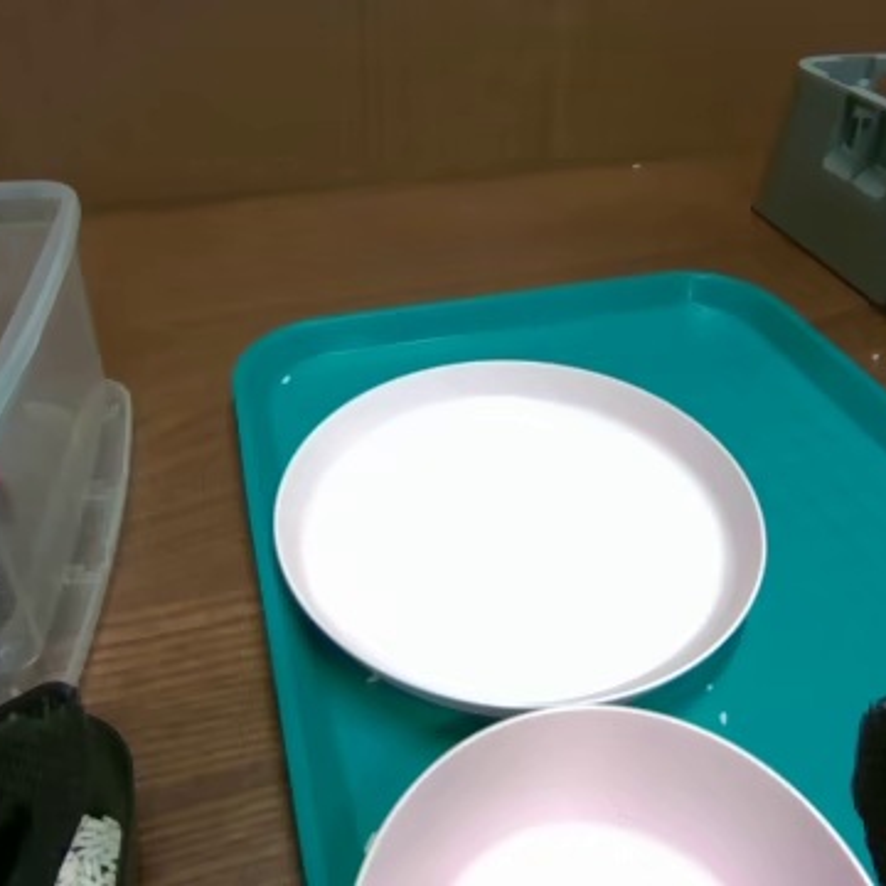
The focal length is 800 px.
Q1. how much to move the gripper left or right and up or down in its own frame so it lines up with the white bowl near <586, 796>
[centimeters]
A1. Right by 3.0 centimeters, down by 10.7 centimeters

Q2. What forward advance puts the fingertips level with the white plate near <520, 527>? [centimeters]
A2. 20.3 centimeters

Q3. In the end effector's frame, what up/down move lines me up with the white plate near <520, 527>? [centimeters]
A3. Down by 9.9 centimeters

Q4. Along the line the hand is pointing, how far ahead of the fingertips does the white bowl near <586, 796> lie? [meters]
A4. 0.080 meters

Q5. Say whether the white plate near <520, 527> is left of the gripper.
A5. No

